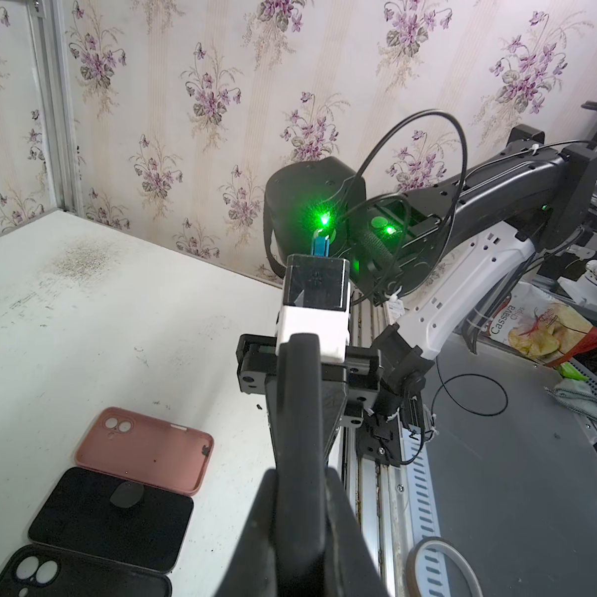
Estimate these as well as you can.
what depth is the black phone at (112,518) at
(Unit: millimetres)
355 millimetres.
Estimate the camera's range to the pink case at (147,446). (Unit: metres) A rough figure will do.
0.42 metres.
